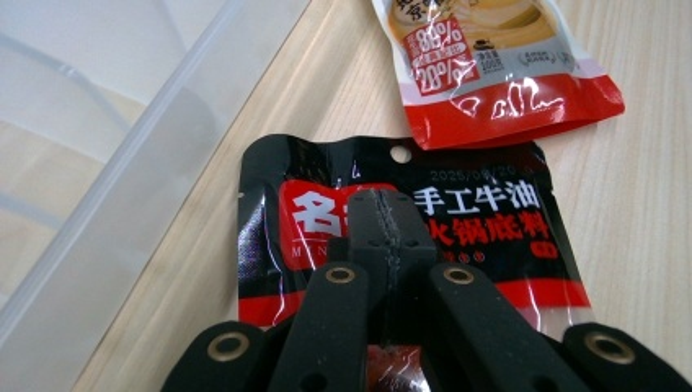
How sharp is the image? Slightly soft and grainy
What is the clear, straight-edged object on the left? A translucent plastic bin
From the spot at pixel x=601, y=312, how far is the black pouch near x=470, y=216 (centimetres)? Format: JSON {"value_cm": 5.8}
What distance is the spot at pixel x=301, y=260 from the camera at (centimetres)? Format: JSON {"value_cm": 9.4}
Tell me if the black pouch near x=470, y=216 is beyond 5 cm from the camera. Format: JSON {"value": true}
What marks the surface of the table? It has a pale wood grain with fine streaks.
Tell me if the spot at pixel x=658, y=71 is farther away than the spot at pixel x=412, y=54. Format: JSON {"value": true}
